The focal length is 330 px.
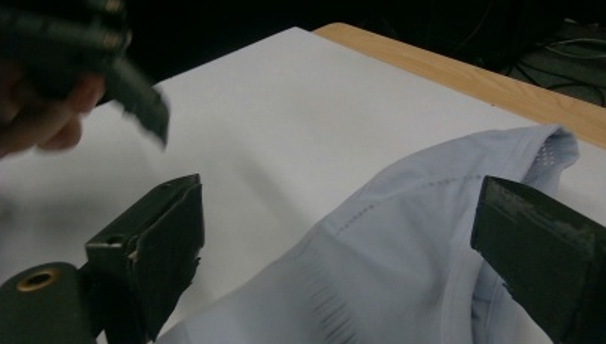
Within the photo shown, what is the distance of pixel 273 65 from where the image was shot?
51.4 cm

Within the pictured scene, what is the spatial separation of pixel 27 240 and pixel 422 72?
51.2 cm

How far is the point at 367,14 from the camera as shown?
1537 mm

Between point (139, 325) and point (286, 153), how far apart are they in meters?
0.290

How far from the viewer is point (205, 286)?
0.816 feet

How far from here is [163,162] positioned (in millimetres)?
371

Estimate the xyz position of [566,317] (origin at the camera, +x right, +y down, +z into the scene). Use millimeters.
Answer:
(53, 29, 64)

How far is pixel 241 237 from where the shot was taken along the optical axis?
0.912 ft

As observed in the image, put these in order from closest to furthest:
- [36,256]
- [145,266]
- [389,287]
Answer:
[145,266]
[389,287]
[36,256]

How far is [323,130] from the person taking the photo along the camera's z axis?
0.370 m

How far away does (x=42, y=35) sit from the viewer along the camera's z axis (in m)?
0.127

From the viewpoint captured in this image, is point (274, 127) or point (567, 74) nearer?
point (274, 127)

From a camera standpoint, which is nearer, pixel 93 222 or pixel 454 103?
pixel 93 222

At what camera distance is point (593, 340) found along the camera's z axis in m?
0.062

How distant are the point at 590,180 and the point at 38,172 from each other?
1.892 ft

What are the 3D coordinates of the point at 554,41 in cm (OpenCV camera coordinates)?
(133.6, -69.7, 171.7)

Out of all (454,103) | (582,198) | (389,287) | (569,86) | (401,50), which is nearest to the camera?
(389,287)

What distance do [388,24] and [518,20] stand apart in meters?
0.530

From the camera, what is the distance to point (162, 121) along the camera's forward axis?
137 millimetres

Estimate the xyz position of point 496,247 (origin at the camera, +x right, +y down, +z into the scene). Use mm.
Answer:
(51, 20, 84)

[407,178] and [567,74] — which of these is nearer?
[407,178]

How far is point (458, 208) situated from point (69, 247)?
1.084ft

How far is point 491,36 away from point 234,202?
1.533 m
